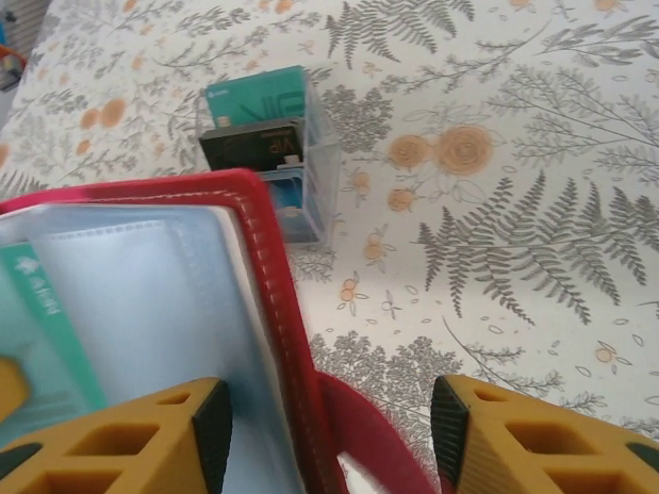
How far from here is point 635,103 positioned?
0.873 feet

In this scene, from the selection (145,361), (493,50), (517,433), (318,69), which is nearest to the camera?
(517,433)

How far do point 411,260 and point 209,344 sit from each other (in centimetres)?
23.1

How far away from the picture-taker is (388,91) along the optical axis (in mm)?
344

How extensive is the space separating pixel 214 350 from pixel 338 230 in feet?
0.819

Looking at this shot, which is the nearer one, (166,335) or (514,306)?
(166,335)

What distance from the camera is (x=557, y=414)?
0.072m

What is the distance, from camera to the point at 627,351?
23.4 cm

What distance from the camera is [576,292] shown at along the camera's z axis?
0.826 ft

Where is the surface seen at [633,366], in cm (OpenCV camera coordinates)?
(16.9, 6.6, 23.1)

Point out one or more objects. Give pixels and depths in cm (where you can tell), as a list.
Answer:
- teal credit card (46, 310): 11.5 cm
- small clear box (307, 193)

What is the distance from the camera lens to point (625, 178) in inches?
10.12

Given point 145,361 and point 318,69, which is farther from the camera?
point 318,69

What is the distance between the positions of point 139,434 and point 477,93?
1.037 feet

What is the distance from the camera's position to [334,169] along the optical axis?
0.337 m

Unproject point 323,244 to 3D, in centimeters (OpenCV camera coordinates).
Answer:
(-0.5, -0.2, 32.4)

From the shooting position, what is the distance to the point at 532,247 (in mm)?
268

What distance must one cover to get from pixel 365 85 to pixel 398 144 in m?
0.067
